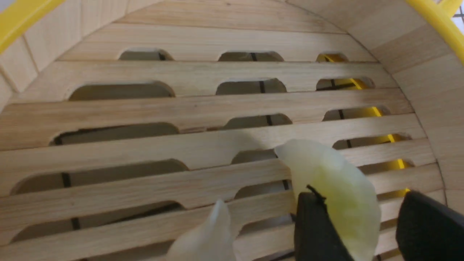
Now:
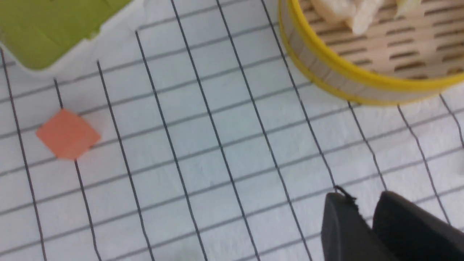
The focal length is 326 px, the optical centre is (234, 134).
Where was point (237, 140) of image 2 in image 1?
out of view
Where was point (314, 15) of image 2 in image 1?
out of view
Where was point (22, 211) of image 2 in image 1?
out of view
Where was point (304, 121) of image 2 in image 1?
out of view
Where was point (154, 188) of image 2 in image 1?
out of view
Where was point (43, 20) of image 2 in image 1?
out of view
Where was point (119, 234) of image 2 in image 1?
out of view
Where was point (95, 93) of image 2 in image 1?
out of view
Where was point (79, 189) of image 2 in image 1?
out of view
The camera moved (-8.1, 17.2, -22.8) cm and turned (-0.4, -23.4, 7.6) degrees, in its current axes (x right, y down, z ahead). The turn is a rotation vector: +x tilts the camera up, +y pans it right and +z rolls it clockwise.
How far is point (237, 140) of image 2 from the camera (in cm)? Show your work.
Match in image 1: out of view, so can't triangulate
Depth ≈ 34.0 cm
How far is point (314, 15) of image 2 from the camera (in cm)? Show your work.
Match in image 1: out of view, so can't triangulate
Depth ≈ 33.3 cm
